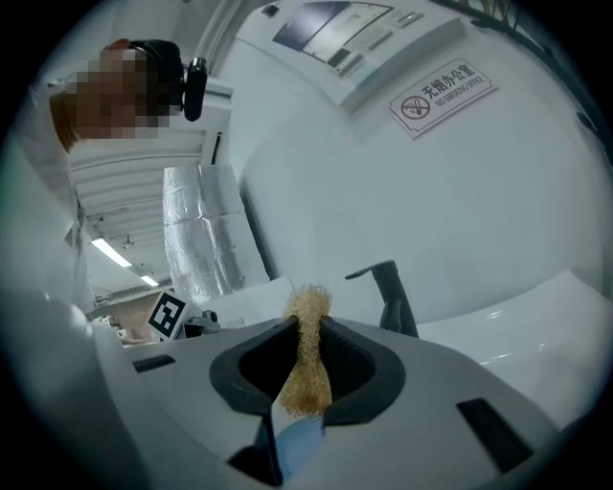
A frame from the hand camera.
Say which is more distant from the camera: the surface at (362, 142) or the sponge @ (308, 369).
the surface at (362, 142)
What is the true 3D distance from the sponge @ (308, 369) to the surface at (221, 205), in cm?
68.2 cm
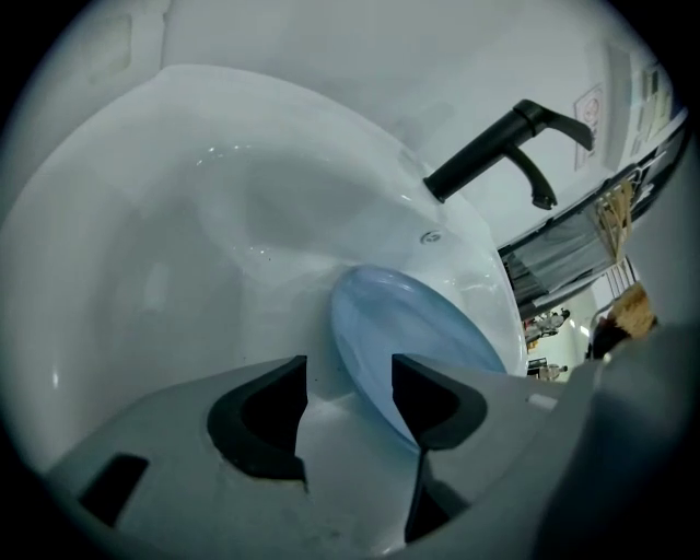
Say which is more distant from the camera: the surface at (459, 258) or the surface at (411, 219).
the surface at (459, 258)
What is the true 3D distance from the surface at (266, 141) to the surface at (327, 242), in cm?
10.6 cm
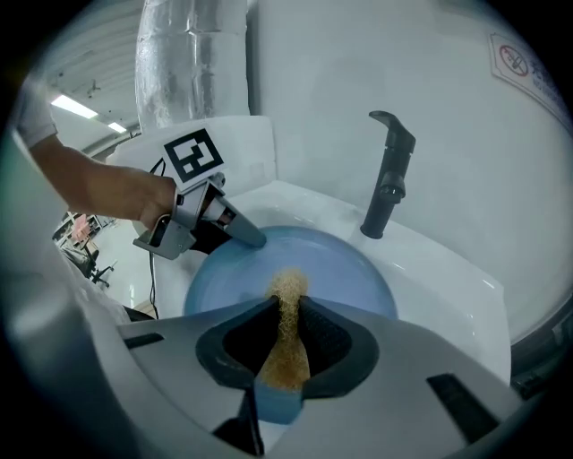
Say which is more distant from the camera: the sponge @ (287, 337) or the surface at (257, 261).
the surface at (257, 261)
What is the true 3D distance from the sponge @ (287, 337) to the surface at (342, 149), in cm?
37.9 cm
